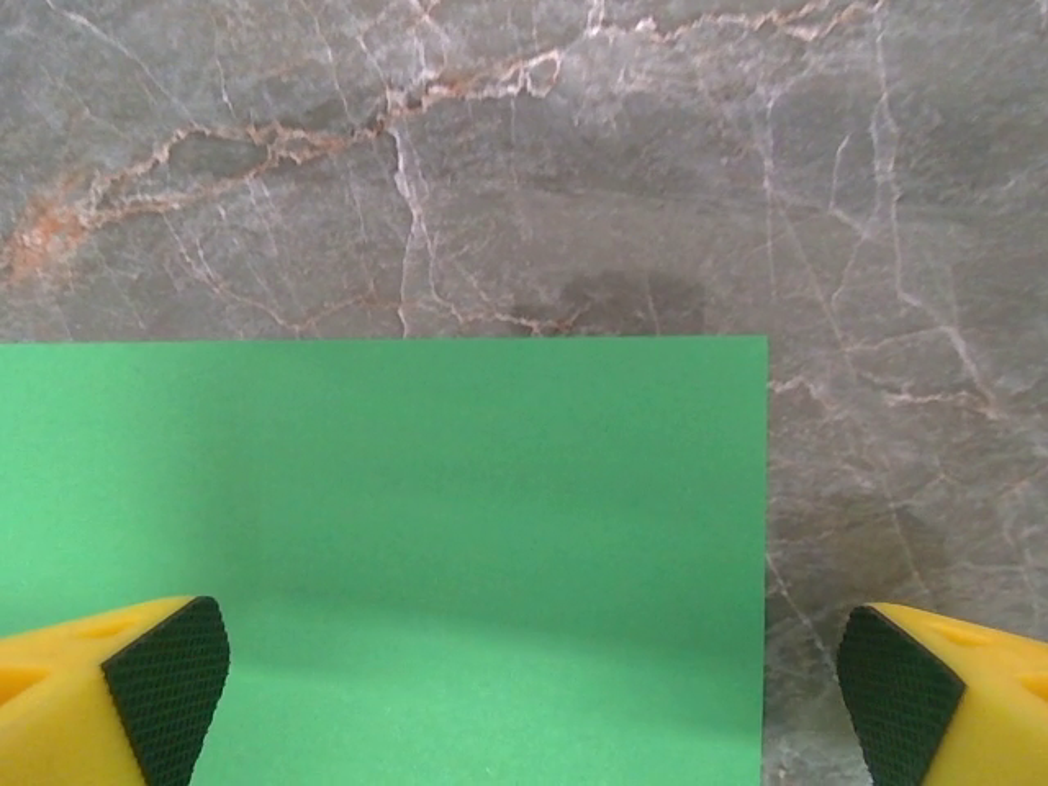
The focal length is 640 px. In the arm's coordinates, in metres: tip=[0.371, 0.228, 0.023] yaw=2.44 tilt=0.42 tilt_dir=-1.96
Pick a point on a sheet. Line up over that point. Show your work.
Sheet: at (395, 541)
Spot straight below the gripper: (538, 612)
Error right in the picture: about -0.022 m
Error up in the picture: about 0.010 m
Picture right, in the arm's axes = (cos(yaw), sin(yaw)) = (cos(2.44), sin(2.44)) = (-0.764, 0.645)
Picture up, in the arm's axes = (-sin(yaw), cos(yaw)) = (-0.645, -0.764)
Move = error right * picture right + error up * picture up = -0.022 * (-0.764, 0.645) + 0.010 * (-0.645, -0.764) = (0.010, -0.022) m
New position = tip + move = (0.371, 0.228) + (0.010, -0.022) = (0.381, 0.206) m
Length of the move = sqrt(0.010^2 + (-0.022)^2) = 0.024 m
Lined up already (within 0.02 m)? 0.024 >= 0.02, so no
